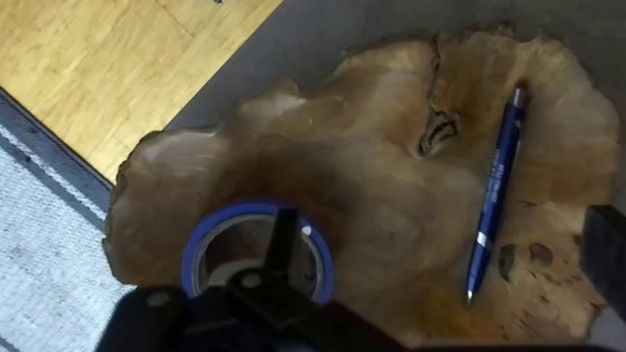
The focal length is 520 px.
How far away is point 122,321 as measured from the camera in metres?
0.104

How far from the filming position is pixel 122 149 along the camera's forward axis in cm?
132.3

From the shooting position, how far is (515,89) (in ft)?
0.880

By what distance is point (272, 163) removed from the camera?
0.334 m

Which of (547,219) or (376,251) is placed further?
(376,251)

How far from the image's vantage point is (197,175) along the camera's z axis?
1.111 feet

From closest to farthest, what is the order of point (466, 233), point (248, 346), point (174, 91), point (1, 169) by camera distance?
point (248, 346), point (466, 233), point (174, 91), point (1, 169)

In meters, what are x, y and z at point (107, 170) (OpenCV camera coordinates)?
(-0.516, -0.014, 1.349)

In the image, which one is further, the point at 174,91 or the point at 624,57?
the point at 174,91

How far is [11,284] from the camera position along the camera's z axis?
1515 millimetres

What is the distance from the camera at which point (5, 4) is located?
48.74 inches

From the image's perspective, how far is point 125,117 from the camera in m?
1.292

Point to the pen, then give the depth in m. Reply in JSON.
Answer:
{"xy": [493, 197], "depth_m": 0.293}

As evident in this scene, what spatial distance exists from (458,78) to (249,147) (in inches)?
5.19

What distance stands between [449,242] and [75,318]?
145.3 cm

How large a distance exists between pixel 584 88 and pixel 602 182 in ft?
0.163

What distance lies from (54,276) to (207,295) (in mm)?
1538

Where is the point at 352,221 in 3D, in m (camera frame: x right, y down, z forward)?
(0.026, 0.030, 0.342)
